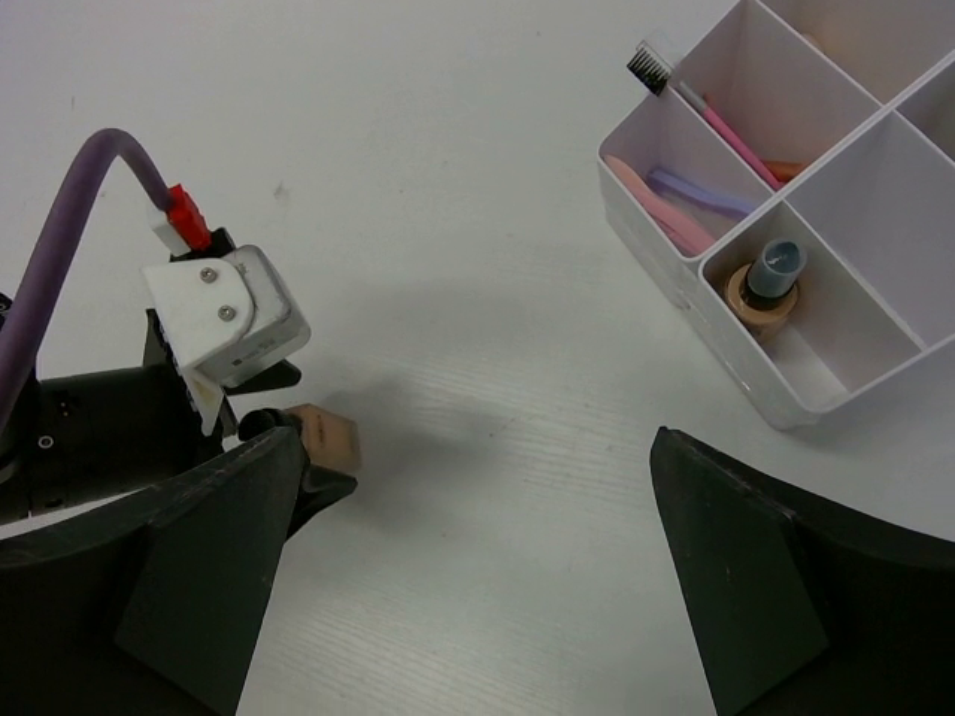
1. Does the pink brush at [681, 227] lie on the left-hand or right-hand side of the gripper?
Right
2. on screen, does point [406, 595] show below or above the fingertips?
Below
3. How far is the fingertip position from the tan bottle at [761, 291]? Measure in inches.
Roughly 8 in
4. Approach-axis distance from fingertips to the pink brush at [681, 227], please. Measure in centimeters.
Roughly 20 cm
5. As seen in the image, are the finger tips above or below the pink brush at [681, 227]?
Below
